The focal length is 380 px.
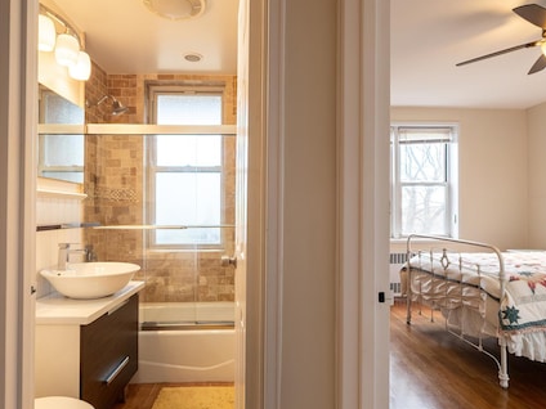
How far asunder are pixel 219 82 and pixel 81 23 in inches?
50.1

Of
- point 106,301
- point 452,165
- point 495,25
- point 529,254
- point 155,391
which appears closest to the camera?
point 106,301

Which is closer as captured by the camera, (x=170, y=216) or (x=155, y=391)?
(x=155, y=391)

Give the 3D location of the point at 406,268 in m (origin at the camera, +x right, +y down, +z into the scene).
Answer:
(1.38, 0.67, 3.91)

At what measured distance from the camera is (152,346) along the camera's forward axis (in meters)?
2.60

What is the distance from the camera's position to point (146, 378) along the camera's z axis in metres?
2.57

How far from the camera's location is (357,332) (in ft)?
2.84

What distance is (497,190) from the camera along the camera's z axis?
5183 millimetres

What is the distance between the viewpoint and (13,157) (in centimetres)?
95

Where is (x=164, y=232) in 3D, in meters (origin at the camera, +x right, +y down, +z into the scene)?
(-0.89, 0.23, 3.09)

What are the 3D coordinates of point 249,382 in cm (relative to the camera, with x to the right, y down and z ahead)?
(-7, 54, 111)

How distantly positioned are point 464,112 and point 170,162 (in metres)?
4.09

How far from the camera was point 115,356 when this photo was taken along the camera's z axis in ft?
6.88

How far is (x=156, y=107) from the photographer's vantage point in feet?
12.0

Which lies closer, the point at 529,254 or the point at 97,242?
the point at 97,242

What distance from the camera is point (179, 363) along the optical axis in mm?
2598

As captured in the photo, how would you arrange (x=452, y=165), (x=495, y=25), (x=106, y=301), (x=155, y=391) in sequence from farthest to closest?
(x=452, y=165) > (x=495, y=25) > (x=155, y=391) > (x=106, y=301)

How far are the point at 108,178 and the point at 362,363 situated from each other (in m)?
2.72

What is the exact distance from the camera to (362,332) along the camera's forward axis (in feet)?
2.83

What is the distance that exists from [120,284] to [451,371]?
240 cm

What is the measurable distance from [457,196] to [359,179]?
4.85 meters

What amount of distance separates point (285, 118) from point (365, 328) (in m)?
0.53

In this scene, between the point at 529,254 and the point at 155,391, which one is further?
the point at 529,254
